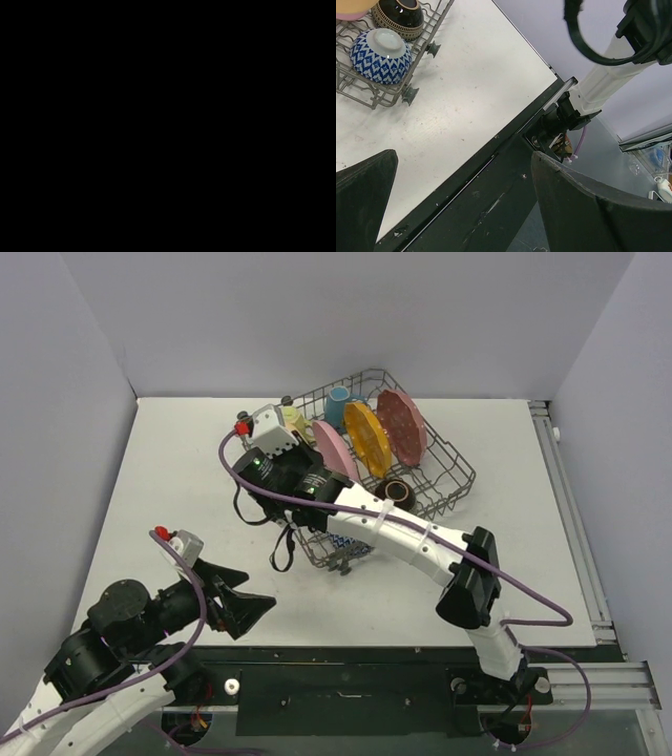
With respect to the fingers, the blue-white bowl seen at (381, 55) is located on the left.
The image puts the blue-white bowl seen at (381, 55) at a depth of 39 cm.
